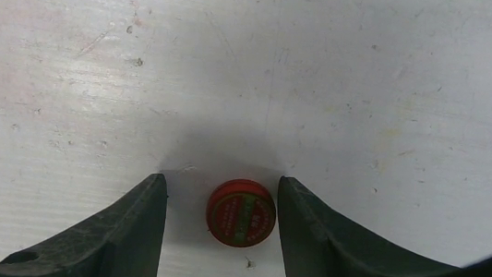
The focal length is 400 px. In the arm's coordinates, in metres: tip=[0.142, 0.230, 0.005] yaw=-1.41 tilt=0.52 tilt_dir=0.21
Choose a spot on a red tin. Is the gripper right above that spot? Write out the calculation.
Red tin: pixel (241, 212)
Where the gripper would land: (220, 184)
Gap right in the image ≈ 0.008 m
Gap up in the image ≈ -0.008 m
Image right, in the arm's axes = (cos(yaw), sin(yaw)) = (cos(-1.41), sin(-1.41)) = (0.160, -0.987)
Image up, in the arm's axes = (-sin(yaw), cos(yaw)) = (0.987, 0.160)
Move = gap right * image right + gap up * image up = 0.008 * (0.160, -0.987) + (-0.008) * (0.987, 0.160) = (-0.007, -0.009) m
Goal = tip + move = (0.142, 0.230) + (-0.007, -0.009) = (0.135, 0.221) m
Distance to move = sqrt((-0.007)^2 + (-0.009)^2) = 0.011 m
Lined up (within 0.02 m)? 0.011 < 0.02, so yes
